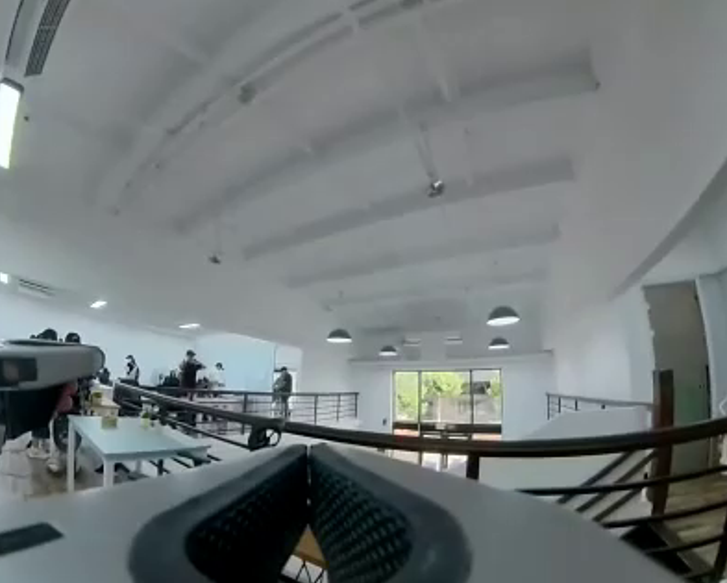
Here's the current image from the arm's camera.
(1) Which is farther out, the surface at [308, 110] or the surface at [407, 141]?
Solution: Of the surface at [308, 110] and the surface at [407, 141], the camera is farther from the surface at [407, 141].
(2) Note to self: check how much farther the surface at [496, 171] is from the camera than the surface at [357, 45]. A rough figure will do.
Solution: The distance from the camera to the surface at [496, 171] exceeds that to the surface at [357, 45] by 1.5 m.
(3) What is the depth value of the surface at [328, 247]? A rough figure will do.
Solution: The camera is separated from the surface at [328, 247] by 5.0 m.
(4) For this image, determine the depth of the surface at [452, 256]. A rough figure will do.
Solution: The surface at [452, 256] lies at roughly 4.9 m from the camera.
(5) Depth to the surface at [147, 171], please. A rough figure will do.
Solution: Relative to the camera, the surface at [147, 171] sits at a depth of 2.4 m.
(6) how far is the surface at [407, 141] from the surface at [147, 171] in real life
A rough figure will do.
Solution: The surface at [147, 171] and the surface at [407, 141] are 2.8 m apart.
